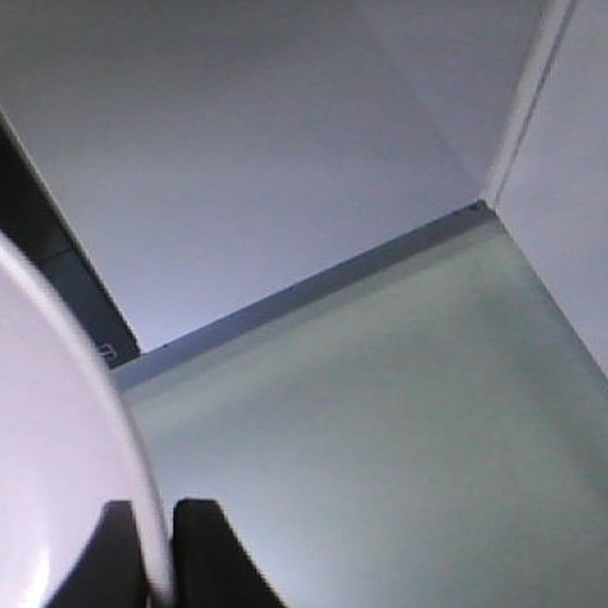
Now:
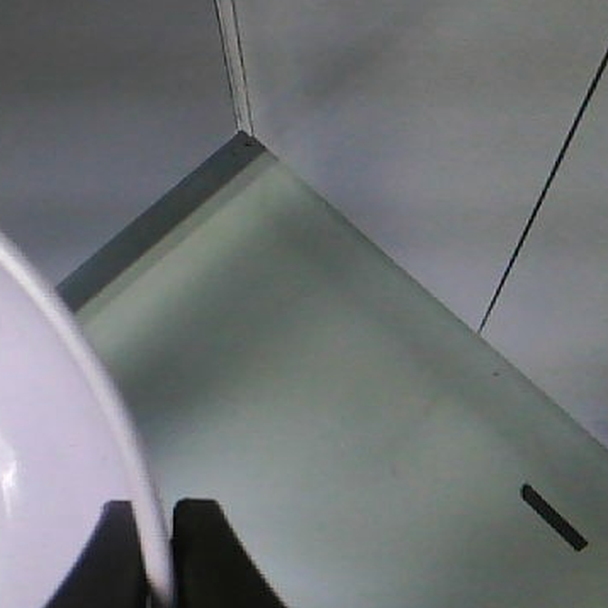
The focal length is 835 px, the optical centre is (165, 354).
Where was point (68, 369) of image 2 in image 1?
moved
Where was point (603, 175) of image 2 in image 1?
out of view
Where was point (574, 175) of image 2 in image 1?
out of view
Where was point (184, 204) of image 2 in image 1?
[389, 255]
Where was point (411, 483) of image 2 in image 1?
out of view
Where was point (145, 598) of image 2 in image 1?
on the gripper
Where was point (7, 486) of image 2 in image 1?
moved
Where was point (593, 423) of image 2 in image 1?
out of view
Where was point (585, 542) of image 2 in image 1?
out of view
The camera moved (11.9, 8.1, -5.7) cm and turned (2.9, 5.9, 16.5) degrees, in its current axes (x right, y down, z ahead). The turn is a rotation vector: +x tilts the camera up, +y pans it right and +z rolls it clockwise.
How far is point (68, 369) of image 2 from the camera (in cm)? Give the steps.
Match in image 1: it moved, so can't triangulate
Depth by eye ≈ 12.6 cm
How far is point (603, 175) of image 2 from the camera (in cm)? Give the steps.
Match in image 1: out of view, so can't triangulate
Depth by eye ≈ 63.8 cm
